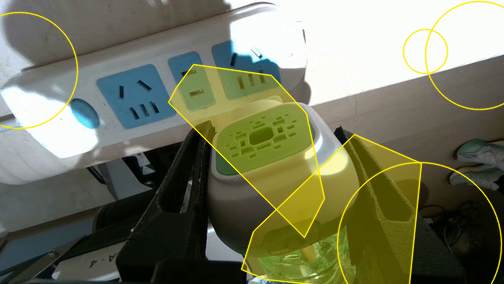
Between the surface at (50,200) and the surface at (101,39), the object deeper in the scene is the surface at (50,200).
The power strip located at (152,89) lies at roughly 16.1 centimeters from the camera.
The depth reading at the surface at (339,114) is 110.2 centimeters.
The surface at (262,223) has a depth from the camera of 8.0 centimeters.
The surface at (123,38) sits 16.6 centimeters from the camera.
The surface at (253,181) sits 8.1 centimeters from the camera.
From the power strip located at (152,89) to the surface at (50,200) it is 135.8 centimeters.
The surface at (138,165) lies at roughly 89.0 centimeters from the camera.
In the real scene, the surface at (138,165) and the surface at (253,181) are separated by 89.6 centimeters, point to point.
